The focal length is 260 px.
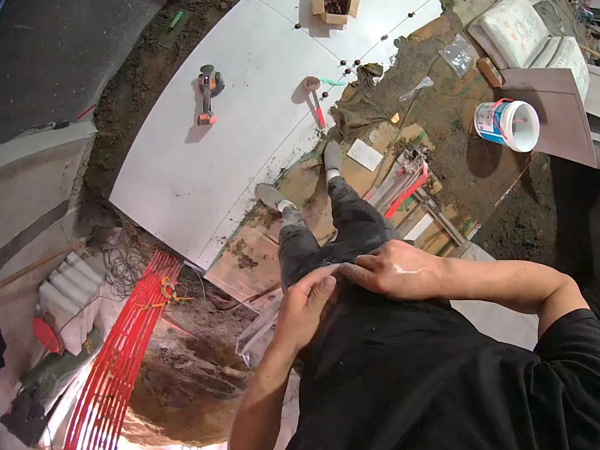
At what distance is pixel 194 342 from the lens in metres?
2.204

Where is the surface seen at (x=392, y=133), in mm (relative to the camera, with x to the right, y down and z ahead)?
(546, -557, 1442)

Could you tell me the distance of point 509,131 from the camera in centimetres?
115.9

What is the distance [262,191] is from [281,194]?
0.113 metres

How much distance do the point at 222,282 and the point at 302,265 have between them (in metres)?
1.249

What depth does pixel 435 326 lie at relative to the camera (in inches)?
11.77

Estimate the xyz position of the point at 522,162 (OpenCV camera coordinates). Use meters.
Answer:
(1.987, -0.605, 1.689)

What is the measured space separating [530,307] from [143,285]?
2111 mm

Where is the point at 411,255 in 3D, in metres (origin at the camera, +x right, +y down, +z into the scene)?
(0.158, 0.043, 0.349)

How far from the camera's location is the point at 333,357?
330mm

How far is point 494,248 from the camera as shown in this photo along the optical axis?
1.930m

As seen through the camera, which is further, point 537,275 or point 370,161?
point 370,161

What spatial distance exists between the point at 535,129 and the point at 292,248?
1.782 metres

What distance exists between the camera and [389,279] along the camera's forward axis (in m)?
0.333

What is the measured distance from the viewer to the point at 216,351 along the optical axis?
222.7 centimetres

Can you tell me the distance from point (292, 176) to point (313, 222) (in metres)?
0.320

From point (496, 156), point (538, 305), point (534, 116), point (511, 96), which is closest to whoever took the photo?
point (538, 305)

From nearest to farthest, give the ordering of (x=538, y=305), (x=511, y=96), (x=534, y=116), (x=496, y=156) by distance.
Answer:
(x=538, y=305), (x=534, y=116), (x=511, y=96), (x=496, y=156)

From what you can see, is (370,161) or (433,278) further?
(370,161)

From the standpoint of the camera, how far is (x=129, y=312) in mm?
1406

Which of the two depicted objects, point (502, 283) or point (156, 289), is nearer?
point (502, 283)

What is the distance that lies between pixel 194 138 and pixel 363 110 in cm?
98.5

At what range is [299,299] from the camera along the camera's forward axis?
0.394 meters
